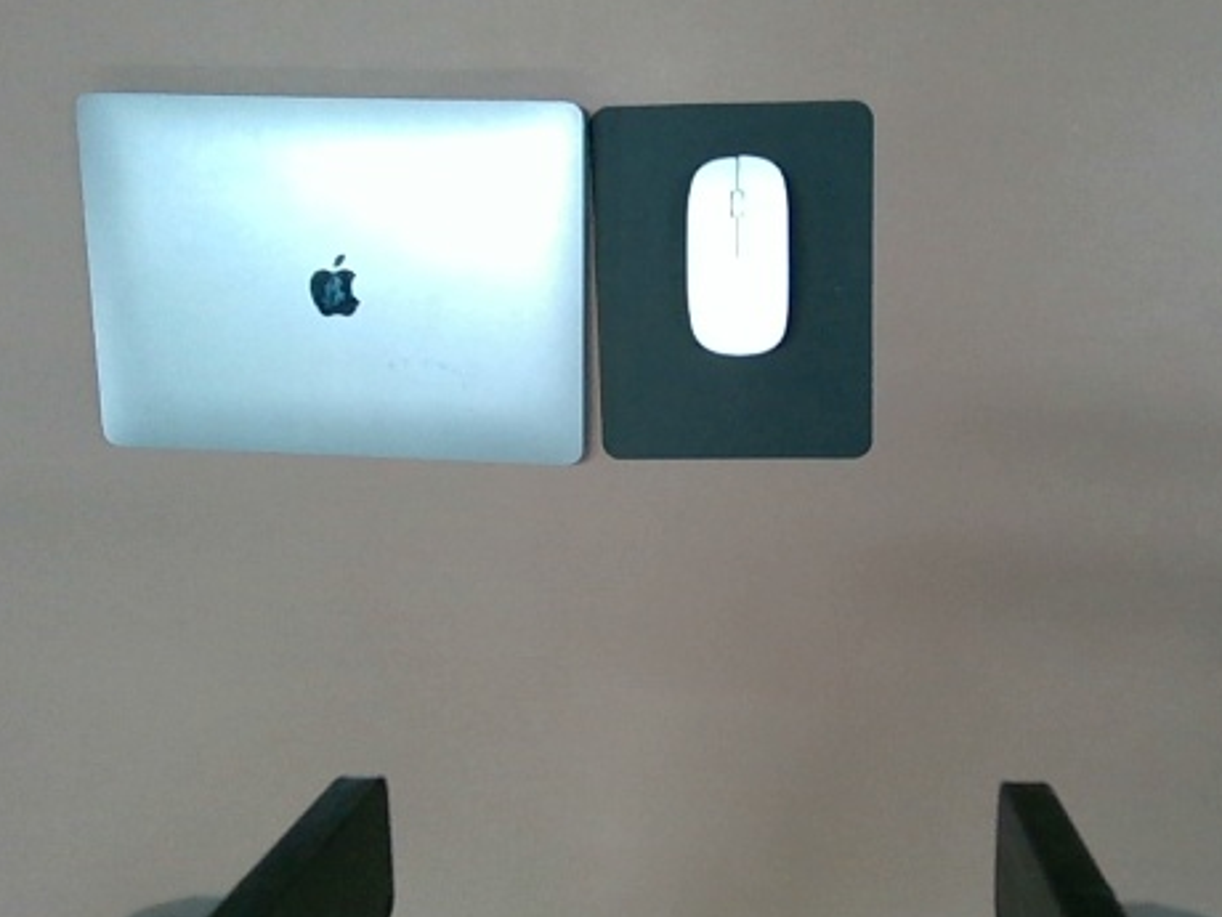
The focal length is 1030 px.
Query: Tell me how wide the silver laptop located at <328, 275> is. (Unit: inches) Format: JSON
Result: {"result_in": 8.3}
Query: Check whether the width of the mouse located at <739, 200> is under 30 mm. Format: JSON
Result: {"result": false}
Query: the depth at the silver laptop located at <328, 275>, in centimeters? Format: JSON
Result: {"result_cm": 61.5}
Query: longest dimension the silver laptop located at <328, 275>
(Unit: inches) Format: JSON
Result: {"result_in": 12.0}
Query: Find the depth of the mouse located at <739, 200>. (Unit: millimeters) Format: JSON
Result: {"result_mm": 597}
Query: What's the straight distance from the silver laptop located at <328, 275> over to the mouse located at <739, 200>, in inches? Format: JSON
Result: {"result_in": 9.9}
